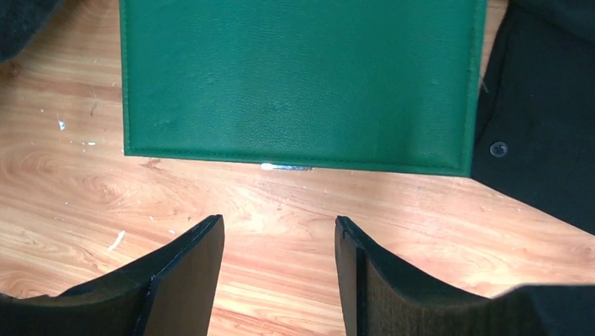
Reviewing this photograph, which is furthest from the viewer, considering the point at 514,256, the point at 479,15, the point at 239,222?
the point at 239,222

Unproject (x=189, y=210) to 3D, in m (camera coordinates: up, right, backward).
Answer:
(-0.042, -0.107, -0.355)

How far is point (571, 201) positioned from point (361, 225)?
0.513 ft

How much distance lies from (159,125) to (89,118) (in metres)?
0.17

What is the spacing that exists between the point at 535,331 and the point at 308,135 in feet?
0.64

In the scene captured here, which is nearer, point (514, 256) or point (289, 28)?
point (289, 28)

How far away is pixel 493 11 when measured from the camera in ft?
0.88

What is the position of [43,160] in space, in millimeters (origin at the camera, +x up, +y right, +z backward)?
(9, -282, -392)

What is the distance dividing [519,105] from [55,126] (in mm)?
438

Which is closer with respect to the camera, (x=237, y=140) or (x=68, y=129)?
(x=237, y=140)

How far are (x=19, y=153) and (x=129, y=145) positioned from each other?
242 millimetres

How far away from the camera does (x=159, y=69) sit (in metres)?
0.24

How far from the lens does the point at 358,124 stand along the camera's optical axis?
21.3cm

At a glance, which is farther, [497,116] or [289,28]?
[497,116]

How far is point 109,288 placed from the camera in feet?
0.24

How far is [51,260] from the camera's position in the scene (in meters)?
0.41

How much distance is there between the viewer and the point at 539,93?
0.864 ft

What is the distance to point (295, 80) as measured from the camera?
21.9 centimetres

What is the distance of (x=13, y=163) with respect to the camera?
403 millimetres

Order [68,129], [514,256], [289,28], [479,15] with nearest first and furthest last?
1. [479,15]
2. [289,28]
3. [514,256]
4. [68,129]

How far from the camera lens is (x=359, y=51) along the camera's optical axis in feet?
0.68

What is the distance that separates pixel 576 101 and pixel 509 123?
0.04 metres

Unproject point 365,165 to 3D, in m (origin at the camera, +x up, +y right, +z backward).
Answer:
(0.001, 0.041, -0.216)
